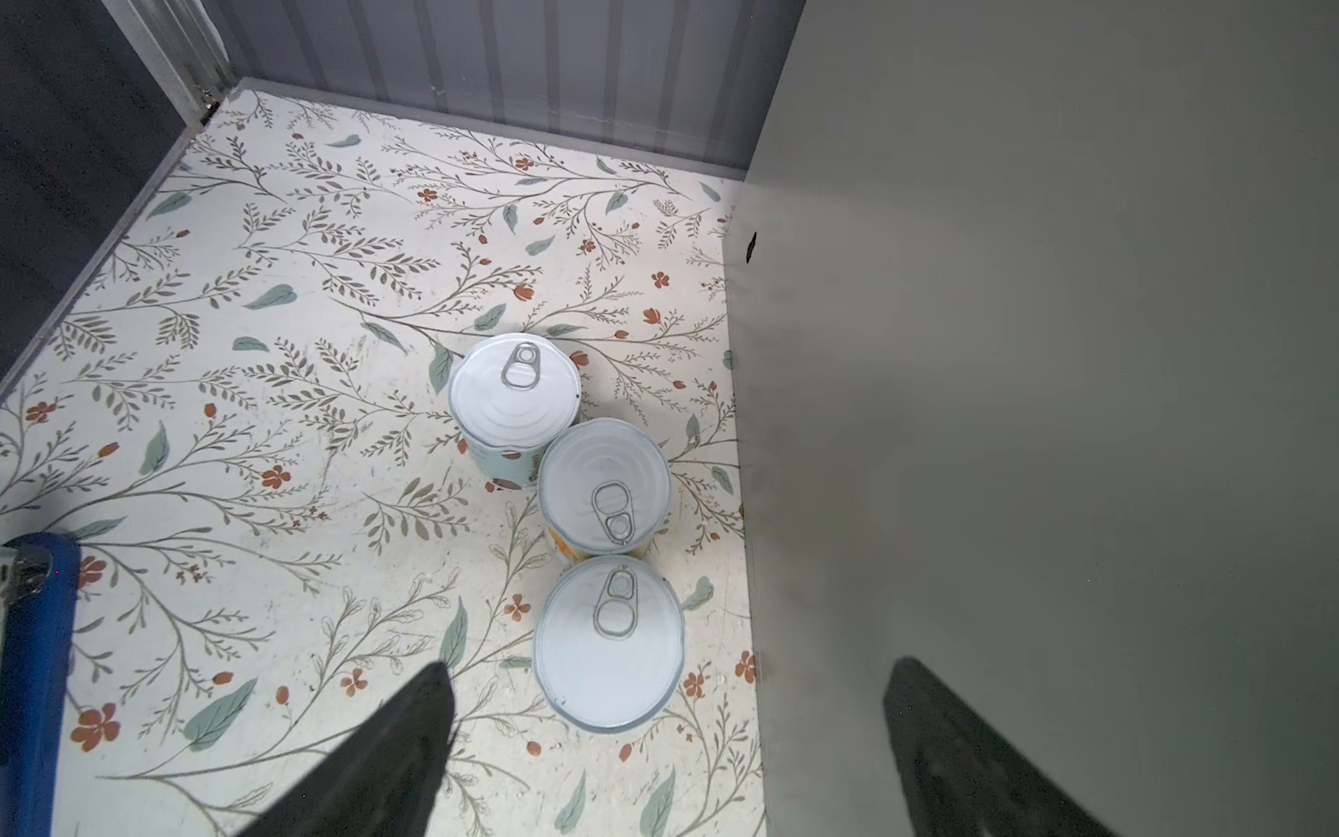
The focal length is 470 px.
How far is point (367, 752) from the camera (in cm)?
7.0
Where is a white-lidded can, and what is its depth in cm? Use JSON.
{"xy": [513, 388], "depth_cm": 27.6}
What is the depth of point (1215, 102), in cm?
8.8
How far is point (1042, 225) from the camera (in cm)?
12.2
